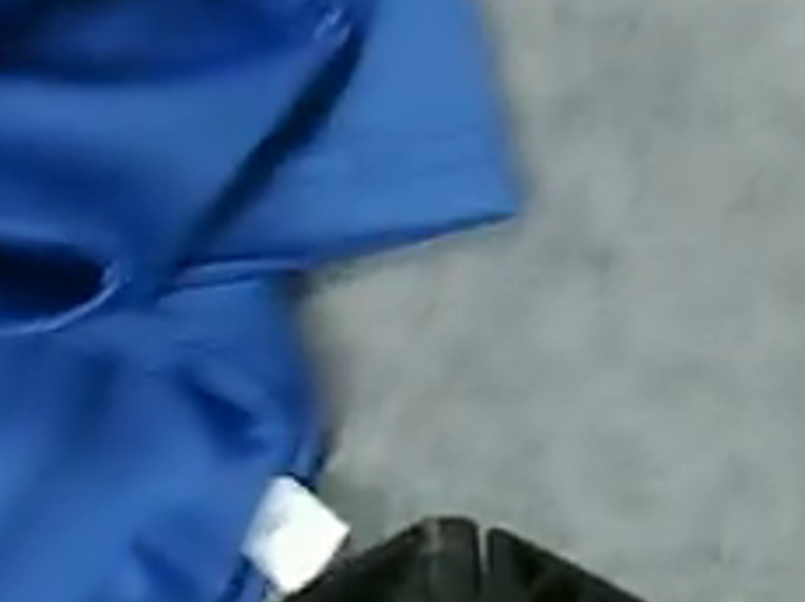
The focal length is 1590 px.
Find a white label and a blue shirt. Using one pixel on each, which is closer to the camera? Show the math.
White label: pixel (299, 533), depth ≈ 25.9 cm
Blue shirt: pixel (1, 166), depth ≈ 22.9 cm
Depths: 22.9 < 25.9
Answer: blue shirt
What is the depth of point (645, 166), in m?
0.269
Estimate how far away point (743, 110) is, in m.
0.269
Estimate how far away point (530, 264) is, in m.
0.268
